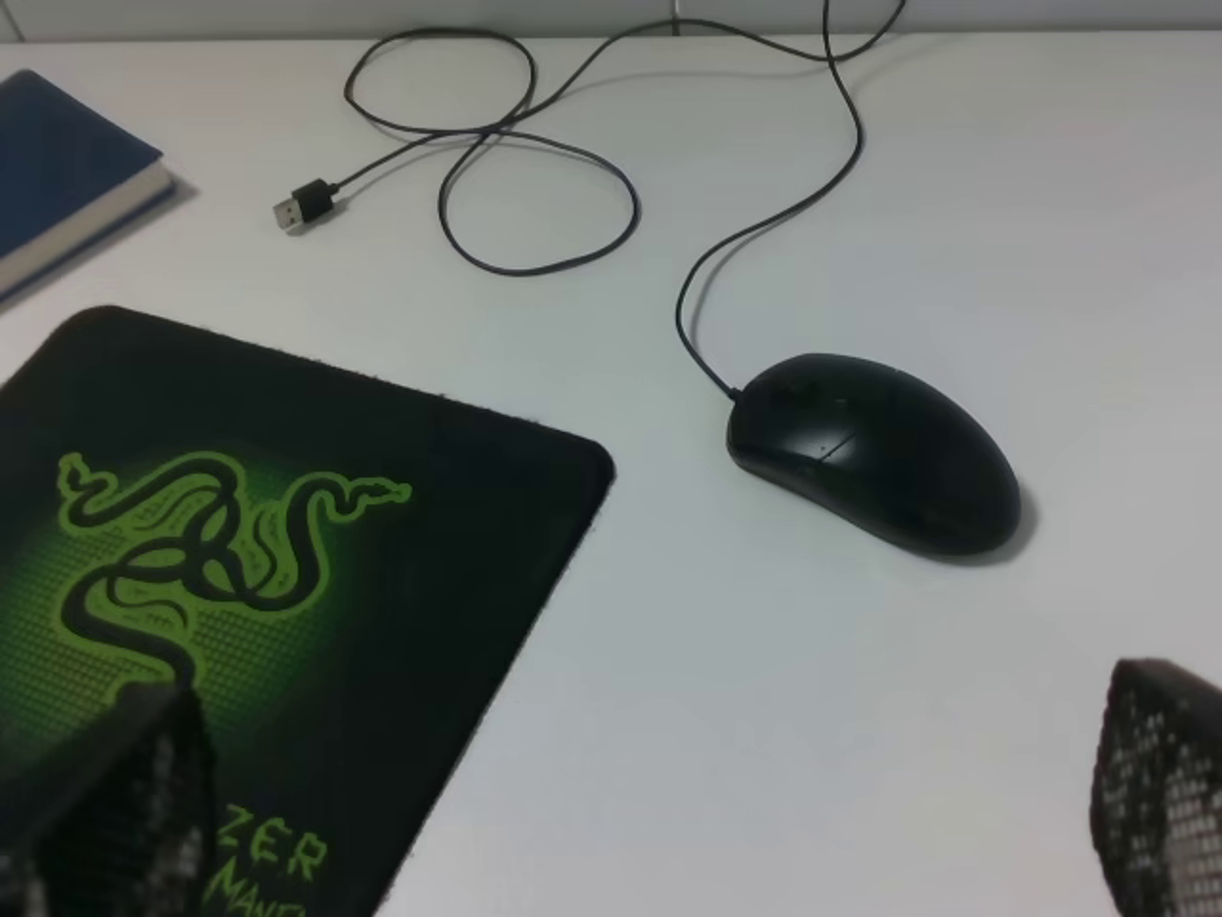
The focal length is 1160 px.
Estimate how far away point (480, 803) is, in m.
0.381
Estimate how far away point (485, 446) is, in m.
0.473
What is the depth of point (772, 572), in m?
0.425
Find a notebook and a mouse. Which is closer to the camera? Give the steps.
Notebook: pixel (79, 176), depth ≈ 58.7 cm
Mouse: pixel (846, 430), depth ≈ 42.1 cm
Compare the depths: 42.1 < 58.7
Closer to the camera: mouse
